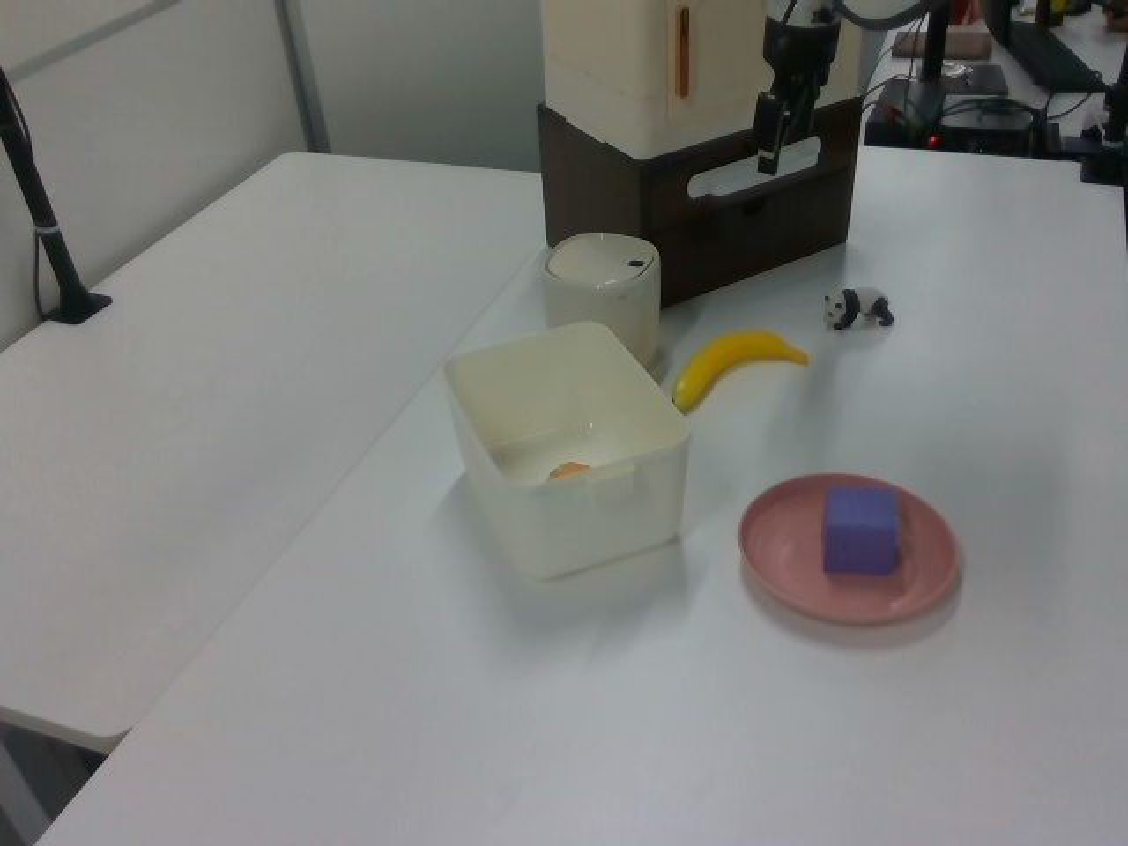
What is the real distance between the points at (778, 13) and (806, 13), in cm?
2.9
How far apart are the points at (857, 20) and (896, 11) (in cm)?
3.6
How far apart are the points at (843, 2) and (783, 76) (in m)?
0.179
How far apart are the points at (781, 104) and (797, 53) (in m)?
0.050
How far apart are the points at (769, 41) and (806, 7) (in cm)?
6.4
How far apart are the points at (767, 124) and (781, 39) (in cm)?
8.3
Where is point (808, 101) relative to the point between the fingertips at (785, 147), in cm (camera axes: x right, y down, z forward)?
2.4, -5.0, -0.5
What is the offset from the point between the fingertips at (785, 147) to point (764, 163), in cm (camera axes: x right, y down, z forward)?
-3.1, 2.7, -3.9
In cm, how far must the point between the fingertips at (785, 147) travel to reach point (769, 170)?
5.7
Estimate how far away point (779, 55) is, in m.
1.082
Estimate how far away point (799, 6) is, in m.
1.027
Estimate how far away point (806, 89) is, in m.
1.115
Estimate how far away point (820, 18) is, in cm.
103.5
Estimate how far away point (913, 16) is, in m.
0.912
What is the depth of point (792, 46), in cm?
106.8
